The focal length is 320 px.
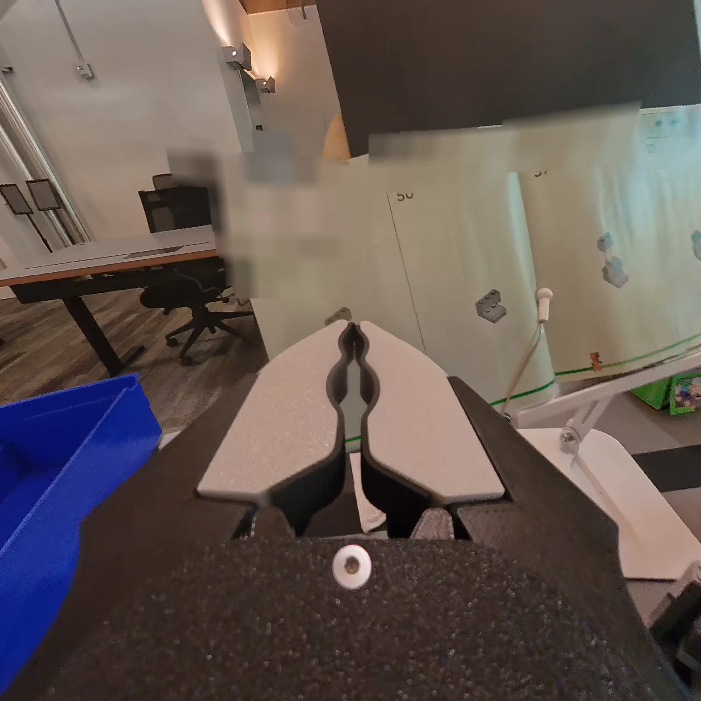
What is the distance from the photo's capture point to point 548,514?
0.197 ft

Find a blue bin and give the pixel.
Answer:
(39, 460)

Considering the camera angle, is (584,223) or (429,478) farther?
(584,223)

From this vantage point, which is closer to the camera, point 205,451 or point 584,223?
point 205,451

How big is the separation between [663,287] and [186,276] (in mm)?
1661

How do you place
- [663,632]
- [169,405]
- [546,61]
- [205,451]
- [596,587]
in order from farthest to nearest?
[169,405]
[663,632]
[546,61]
[205,451]
[596,587]

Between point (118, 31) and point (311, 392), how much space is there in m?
5.11

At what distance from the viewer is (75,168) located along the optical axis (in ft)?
12.50

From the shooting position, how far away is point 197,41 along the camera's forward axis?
10.959ft

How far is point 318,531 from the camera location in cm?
33.9

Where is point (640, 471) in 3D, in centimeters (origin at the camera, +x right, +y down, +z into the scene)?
(31.3, 13.1, 33.9)

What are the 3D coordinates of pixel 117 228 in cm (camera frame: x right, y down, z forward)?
(-298.8, -156.7, 414.6)

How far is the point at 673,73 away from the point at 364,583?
1.239ft

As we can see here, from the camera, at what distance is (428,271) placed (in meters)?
0.20

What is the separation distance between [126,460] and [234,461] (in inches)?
16.52

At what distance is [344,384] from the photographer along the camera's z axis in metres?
0.10

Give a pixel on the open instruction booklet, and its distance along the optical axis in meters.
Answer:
[463,254], 0.198 meters

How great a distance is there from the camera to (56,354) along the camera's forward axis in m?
2.52

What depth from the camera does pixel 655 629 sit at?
231 millimetres
